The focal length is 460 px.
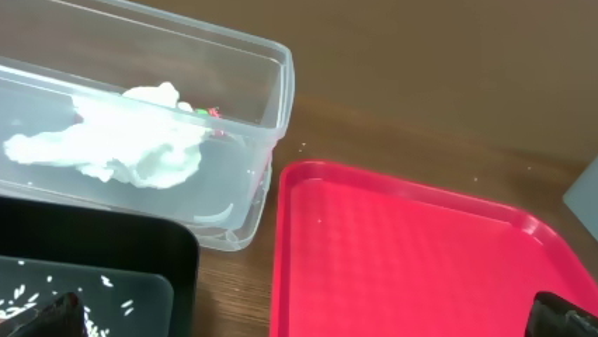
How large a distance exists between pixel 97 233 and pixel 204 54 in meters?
0.22

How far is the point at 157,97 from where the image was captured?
0.41m

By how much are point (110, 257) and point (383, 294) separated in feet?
0.65

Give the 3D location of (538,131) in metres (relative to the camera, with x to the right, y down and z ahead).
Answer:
(0.337, -0.053, 0.629)

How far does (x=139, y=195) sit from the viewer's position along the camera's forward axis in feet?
1.06

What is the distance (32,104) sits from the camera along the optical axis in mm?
281

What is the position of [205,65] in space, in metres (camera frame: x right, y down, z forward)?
(-0.091, -0.101, 0.442)

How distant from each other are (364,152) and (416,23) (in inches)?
6.98

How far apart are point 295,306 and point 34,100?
21.3cm

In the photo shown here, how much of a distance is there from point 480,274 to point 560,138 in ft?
1.13

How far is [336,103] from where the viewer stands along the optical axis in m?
0.62

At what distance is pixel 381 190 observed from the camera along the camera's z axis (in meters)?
0.47

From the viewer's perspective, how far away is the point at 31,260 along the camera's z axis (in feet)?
0.94

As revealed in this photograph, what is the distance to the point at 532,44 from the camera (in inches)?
22.18

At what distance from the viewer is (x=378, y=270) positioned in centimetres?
36.9

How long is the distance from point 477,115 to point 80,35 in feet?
1.62

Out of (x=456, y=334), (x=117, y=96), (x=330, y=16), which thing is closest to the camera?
(x=117, y=96)

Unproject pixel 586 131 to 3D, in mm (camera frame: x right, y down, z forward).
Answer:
(404, -52, 626)

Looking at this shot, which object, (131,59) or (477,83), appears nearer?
(131,59)

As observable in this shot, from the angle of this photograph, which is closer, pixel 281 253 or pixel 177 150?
pixel 177 150

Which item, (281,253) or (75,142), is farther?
(281,253)

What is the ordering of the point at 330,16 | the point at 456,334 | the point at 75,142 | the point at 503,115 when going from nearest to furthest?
the point at 75,142
the point at 456,334
the point at 330,16
the point at 503,115

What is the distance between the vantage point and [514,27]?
1.812 ft
